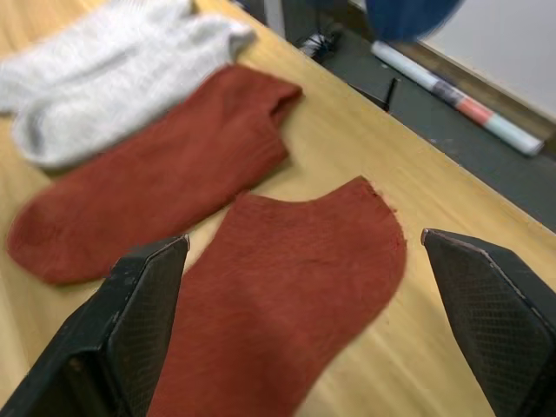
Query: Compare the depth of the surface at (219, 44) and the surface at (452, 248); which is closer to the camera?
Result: surface at (452, 248)
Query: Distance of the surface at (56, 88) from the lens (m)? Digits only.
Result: 0.253
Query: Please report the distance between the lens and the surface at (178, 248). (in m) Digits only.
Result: 0.096
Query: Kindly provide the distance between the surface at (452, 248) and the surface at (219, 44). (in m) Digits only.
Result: 0.231
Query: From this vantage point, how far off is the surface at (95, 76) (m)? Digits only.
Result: 0.260
